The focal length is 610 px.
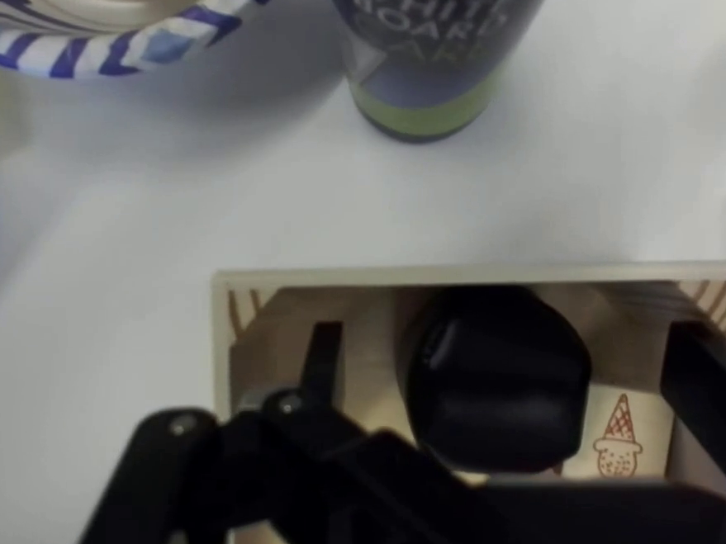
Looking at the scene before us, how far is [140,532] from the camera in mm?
85

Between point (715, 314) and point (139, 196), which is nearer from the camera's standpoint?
point (715, 314)

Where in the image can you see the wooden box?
(473, 275)

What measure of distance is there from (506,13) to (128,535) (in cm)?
11.3

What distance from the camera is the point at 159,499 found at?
0.091 meters

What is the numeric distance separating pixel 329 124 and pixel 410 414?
0.103m

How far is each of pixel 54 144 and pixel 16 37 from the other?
1.72 inches

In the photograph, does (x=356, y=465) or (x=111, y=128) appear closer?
(x=356, y=465)

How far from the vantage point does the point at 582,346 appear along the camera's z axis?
160mm

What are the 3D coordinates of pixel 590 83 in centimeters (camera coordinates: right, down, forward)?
(7.9, -6.5, 20.7)

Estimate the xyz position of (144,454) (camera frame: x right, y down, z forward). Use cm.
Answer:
(-3.6, 3.0, 10.1)

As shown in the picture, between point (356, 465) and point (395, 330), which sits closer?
point (356, 465)

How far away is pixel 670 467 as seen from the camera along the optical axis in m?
0.175

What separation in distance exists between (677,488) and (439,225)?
0.416 ft

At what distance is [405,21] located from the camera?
12.2 cm

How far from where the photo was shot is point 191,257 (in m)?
0.209

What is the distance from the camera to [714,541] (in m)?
0.074

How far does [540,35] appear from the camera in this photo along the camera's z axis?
208 mm
